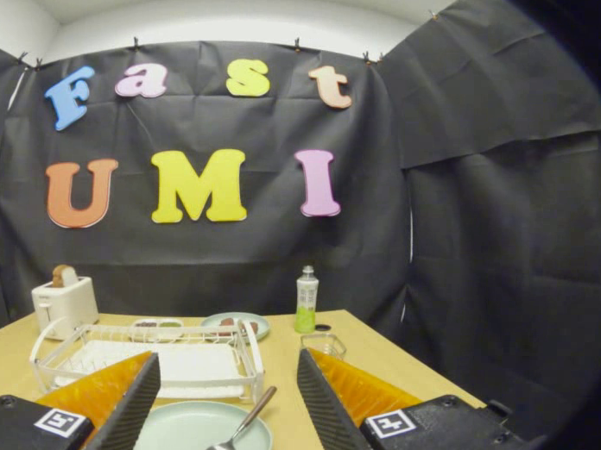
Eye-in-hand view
Along the camera's viewing axis, the spoon near (236,430) is 27.6 centimetres out.
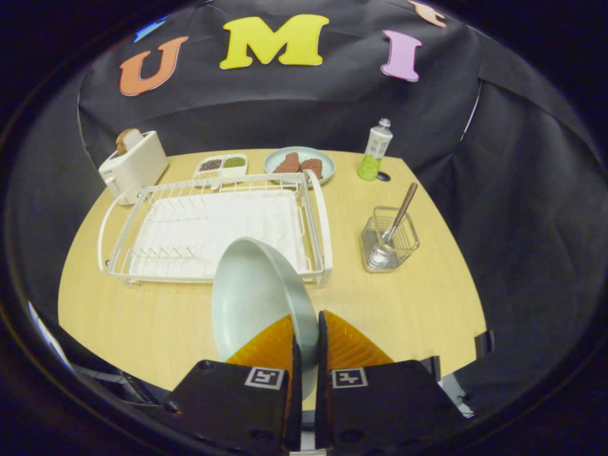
Along the camera's viewing axis, the pale green round plate near (256,297) is 21.0 centimetres out.
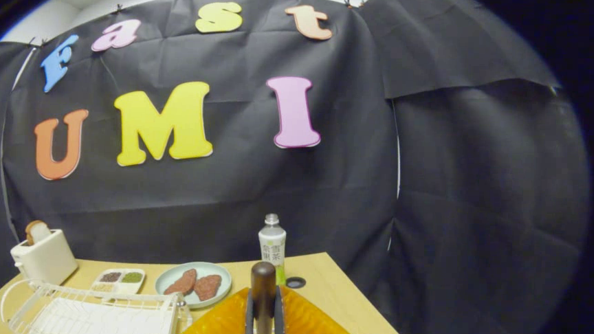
Along the camera's viewing axis, the wooden table near (342,292) is 43.1 centimetres out.
